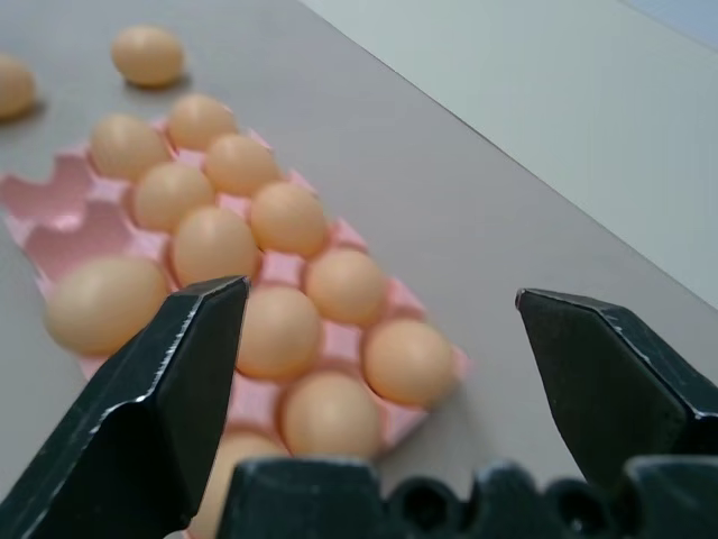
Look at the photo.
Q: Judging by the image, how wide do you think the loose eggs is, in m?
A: ~0.052 m
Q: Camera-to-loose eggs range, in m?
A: ~0.319 m
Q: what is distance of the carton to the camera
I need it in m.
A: ~0.244 m
